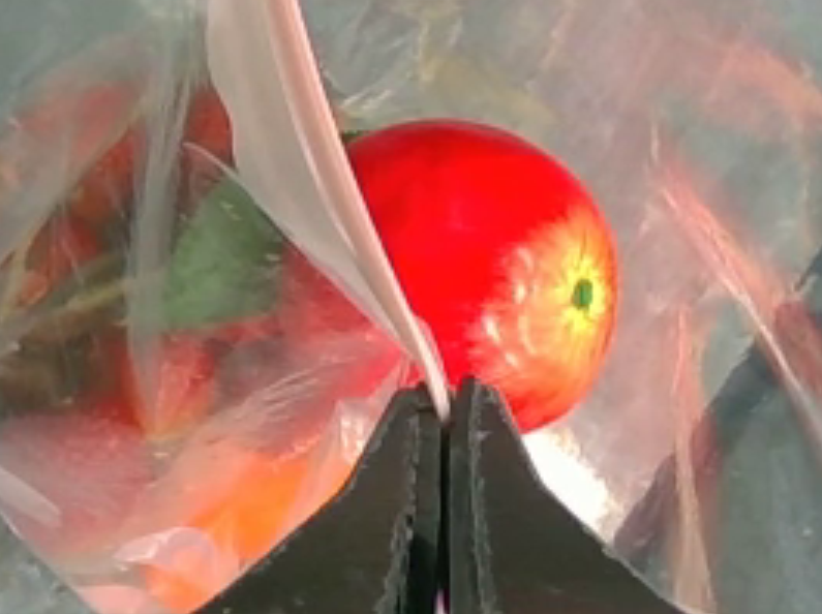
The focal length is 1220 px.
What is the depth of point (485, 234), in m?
0.269
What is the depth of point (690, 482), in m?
0.495
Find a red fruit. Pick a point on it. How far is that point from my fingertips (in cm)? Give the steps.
Where the fingertips would meet: at (448, 411), depth: about 14.9 cm
Red fruit: at (494, 237), depth: about 26.9 cm
Forward = object depth - fingertip depth = 26.9 - 14.9 = 12.0 cm
Right of the fingertips: about 0.9 cm
Down from the fingertips: about -2.3 cm
Distance = sqrt(forward^2 + right^2 + down^2) = sqrt(12.0^2 + 0.9^2 + (-2.3)^2) = 12.3 cm
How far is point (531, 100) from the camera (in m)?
0.467
